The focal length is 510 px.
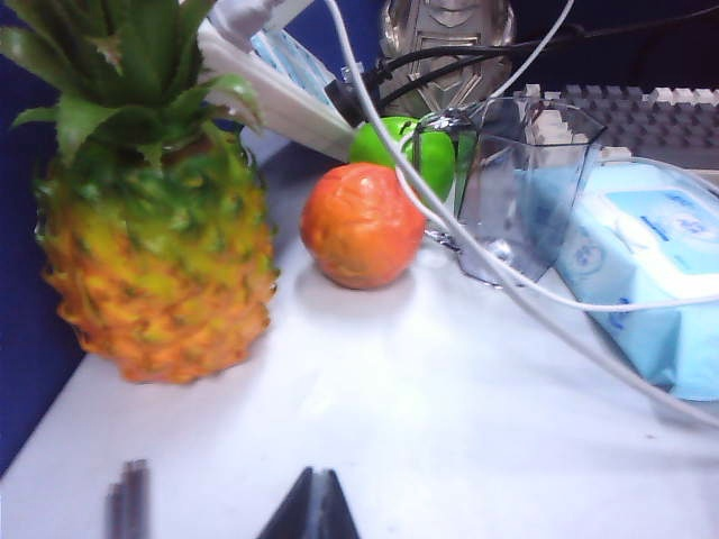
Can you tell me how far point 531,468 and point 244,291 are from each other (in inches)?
6.12

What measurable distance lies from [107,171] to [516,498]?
214mm

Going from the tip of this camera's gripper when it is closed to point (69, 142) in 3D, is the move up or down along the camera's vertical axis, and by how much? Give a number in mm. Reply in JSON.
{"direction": "up", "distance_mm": 82}

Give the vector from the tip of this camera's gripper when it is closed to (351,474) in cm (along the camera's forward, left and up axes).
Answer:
(13.3, -0.1, -5.3)

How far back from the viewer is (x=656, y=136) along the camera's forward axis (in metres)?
0.43

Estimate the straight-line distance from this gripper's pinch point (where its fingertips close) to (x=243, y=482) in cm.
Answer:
14.7

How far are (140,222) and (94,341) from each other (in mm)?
72

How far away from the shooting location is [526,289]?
0.33 meters

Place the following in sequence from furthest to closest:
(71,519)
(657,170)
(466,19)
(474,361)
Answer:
(466,19), (657,170), (474,361), (71,519)

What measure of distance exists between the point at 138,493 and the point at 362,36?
0.46 metres

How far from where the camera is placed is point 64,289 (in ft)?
0.73

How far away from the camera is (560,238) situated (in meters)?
0.33

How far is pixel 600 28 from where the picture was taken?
45.4 cm

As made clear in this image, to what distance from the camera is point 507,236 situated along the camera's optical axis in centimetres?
32.0

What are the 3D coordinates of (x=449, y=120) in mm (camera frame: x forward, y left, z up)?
(339, -54, 100)

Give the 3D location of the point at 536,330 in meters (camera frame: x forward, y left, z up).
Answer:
(0.303, -0.099, -0.035)

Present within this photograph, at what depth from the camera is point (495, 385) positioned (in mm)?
269

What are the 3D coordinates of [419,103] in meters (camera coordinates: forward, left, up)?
(0.453, -0.045, 0.148)

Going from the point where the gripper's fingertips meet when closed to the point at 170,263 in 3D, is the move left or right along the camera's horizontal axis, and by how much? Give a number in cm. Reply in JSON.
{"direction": "left", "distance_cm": 7.2}

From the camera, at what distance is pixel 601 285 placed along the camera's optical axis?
30.9 centimetres

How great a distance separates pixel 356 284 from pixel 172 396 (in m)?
0.12

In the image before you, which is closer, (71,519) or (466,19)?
(71,519)

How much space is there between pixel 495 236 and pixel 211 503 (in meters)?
0.22

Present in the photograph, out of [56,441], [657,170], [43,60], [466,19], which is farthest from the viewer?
[466,19]

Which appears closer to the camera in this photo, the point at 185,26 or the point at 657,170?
the point at 185,26

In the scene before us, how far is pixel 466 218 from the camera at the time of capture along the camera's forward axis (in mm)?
323

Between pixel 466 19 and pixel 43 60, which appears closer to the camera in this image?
pixel 43 60
